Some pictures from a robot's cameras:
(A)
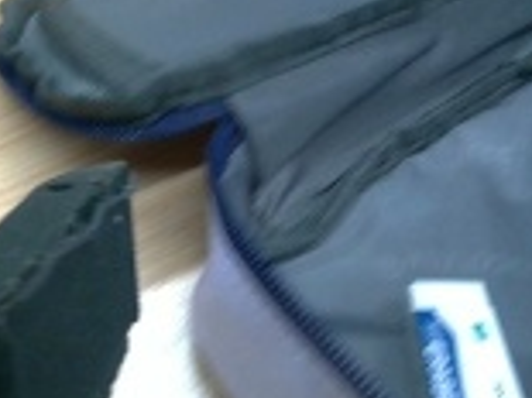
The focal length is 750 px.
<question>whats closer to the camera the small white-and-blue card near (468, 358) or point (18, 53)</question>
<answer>The small white-and-blue card near (468, 358).</answer>
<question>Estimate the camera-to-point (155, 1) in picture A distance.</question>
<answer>Approximately 20.9 centimeters.</answer>
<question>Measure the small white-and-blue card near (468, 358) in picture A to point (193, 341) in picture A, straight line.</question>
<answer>Approximately 6.4 centimeters.</answer>
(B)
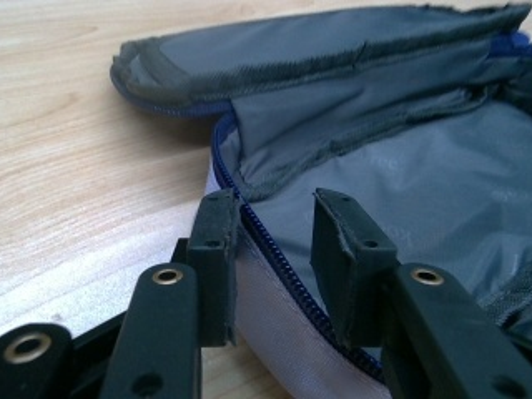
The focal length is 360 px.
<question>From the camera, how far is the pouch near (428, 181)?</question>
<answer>Approximately 17.7 centimeters.</answer>
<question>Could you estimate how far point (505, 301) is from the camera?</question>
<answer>Approximately 12.7 centimeters.</answer>
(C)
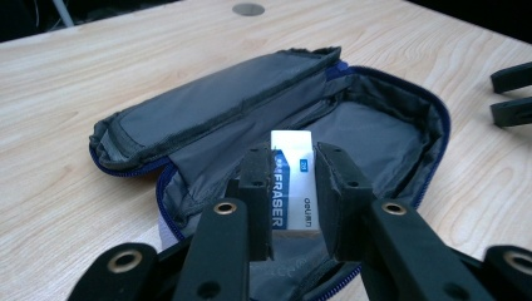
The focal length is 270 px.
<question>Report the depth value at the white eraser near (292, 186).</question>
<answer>Approximately 10.8 centimeters.</answer>
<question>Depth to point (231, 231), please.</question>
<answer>Approximately 6.2 centimeters.</answer>
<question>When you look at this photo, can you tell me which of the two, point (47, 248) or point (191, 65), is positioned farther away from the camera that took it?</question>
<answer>Point (191, 65).</answer>
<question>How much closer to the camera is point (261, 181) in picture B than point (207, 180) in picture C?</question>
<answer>3.4 centimeters.</answer>
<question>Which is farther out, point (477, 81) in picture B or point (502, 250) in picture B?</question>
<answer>Point (477, 81) in picture B.</answer>
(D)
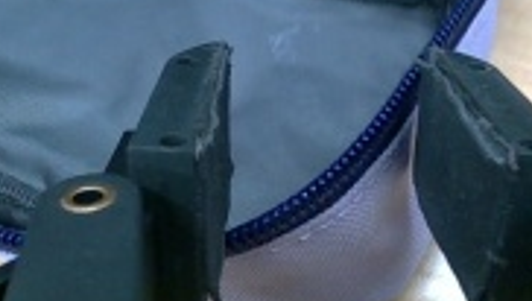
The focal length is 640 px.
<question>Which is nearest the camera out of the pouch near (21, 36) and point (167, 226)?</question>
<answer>Point (167, 226).</answer>
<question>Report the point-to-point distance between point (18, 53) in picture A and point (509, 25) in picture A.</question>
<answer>Approximately 14.3 centimeters.</answer>
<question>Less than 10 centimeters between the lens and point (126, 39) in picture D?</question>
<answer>No.</answer>
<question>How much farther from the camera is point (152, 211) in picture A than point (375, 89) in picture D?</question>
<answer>5.3 centimeters.</answer>
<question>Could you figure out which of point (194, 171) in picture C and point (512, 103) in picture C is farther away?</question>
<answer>Point (512, 103) in picture C.</answer>
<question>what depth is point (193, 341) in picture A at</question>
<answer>Approximately 17.9 centimeters.</answer>
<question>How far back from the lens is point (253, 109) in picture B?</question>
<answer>Approximately 14.8 centimeters.</answer>
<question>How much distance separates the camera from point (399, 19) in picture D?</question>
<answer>Approximately 15.9 centimeters.</answer>
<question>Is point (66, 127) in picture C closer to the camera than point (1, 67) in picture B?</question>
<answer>No.</answer>
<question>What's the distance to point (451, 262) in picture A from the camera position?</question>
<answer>Approximately 19.0 centimeters.</answer>
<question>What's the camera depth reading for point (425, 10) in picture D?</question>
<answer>Approximately 15.9 centimeters.</answer>
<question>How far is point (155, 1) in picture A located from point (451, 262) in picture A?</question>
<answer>Approximately 10.8 centimeters.</answer>
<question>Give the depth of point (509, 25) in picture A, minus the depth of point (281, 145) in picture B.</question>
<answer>5.5 centimeters.</answer>
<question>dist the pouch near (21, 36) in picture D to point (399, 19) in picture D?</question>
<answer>Approximately 10.3 centimeters.</answer>
